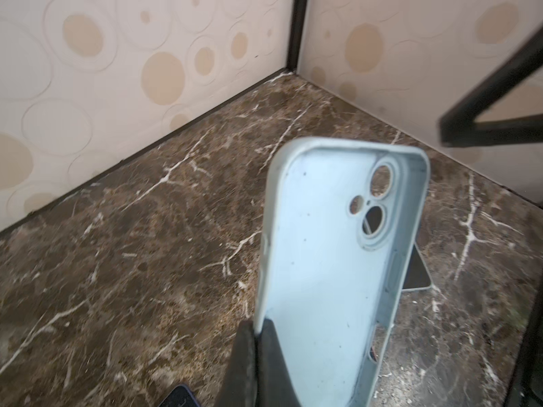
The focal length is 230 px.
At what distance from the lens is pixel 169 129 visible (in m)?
0.570

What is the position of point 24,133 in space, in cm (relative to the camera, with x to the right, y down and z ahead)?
(-42.5, -11.3, 35.9)

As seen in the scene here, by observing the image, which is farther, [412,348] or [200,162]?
[200,162]

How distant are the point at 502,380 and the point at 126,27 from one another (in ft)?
2.545

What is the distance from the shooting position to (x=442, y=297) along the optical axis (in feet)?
1.266

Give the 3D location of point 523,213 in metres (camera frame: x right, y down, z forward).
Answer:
(0.490, 0.018, 0.486)

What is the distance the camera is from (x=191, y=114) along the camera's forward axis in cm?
59.8

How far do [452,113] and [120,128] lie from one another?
22.22 inches

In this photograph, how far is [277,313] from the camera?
0.319 ft

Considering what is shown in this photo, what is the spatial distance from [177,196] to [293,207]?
0.412 m

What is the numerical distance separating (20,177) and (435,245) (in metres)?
0.767

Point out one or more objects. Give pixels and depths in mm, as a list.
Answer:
- phone case [326,264]: 104 mm

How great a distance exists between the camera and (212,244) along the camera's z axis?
401mm

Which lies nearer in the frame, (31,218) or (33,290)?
(33,290)

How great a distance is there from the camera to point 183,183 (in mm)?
467

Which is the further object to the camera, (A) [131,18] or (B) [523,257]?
(B) [523,257]

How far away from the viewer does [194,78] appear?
546 millimetres

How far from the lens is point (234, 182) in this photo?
0.476 meters
